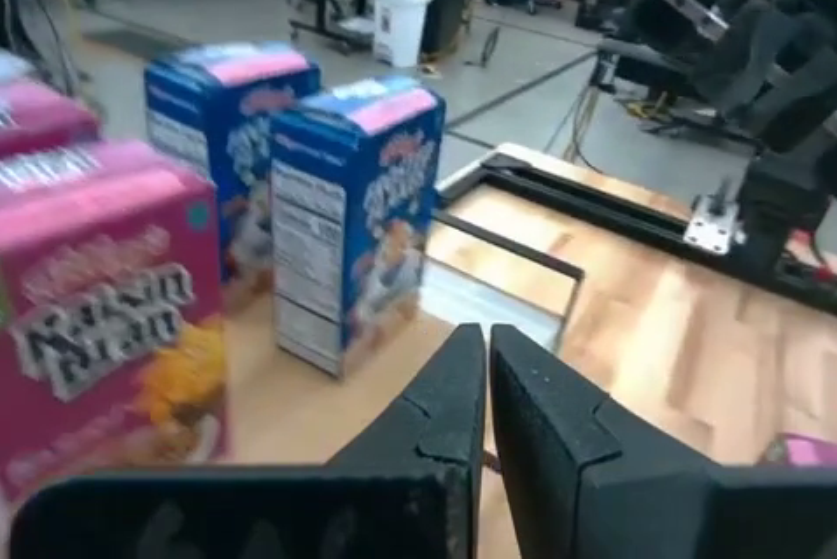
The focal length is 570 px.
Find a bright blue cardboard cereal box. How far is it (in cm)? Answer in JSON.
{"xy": [358, 135], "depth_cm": 20.6}
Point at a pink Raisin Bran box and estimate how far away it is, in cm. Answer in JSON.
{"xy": [48, 275], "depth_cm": 13.5}
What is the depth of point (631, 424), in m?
0.066
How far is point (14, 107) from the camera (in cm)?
17.8
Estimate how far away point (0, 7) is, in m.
2.670
